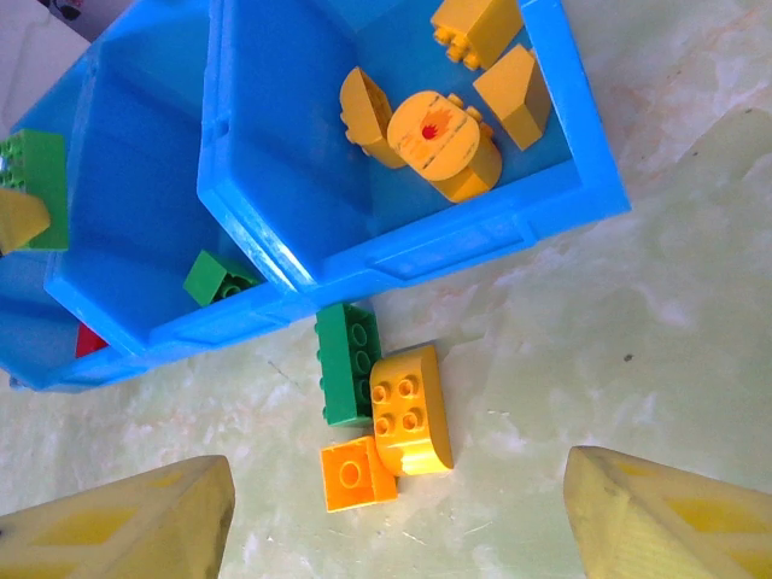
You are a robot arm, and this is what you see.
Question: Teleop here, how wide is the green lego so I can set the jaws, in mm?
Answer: 32 mm

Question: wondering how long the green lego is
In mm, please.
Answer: 64 mm

